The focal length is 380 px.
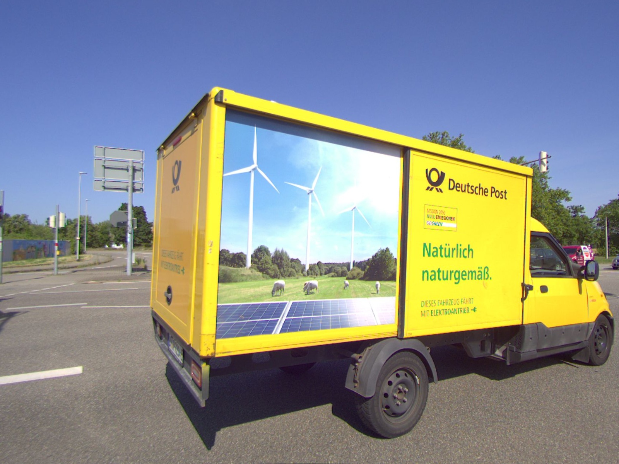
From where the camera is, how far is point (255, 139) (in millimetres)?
2321

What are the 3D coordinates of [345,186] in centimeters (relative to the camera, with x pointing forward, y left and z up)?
(261, -25, 30)

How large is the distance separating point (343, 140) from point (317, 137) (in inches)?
7.0

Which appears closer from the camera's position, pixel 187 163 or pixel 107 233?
pixel 107 233

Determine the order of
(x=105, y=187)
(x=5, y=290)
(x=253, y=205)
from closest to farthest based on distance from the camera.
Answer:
(x=105, y=187) < (x=253, y=205) < (x=5, y=290)

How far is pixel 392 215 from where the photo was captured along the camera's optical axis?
285 centimetres

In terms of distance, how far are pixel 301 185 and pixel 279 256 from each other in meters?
0.47

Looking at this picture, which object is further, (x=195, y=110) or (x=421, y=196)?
(x=421, y=196)

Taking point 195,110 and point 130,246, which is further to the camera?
point 195,110

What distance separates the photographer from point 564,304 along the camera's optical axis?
4.29m

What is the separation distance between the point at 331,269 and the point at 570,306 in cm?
340

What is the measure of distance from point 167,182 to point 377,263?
1522 millimetres

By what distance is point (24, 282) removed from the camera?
14373 mm

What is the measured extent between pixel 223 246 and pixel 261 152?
0.60 m

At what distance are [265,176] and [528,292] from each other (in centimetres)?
311

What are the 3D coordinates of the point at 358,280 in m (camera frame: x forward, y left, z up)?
(2.68, -0.34, -0.33)

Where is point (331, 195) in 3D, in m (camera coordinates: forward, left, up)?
(2.62, -0.15, 0.24)

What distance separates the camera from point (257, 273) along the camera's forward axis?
91.1 inches

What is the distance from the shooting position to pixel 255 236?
2.32 metres

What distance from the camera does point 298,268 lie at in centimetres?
245

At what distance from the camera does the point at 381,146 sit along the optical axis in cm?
277

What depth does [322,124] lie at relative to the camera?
2482 mm

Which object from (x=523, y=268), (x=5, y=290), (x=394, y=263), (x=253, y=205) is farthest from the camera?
(x=5, y=290)
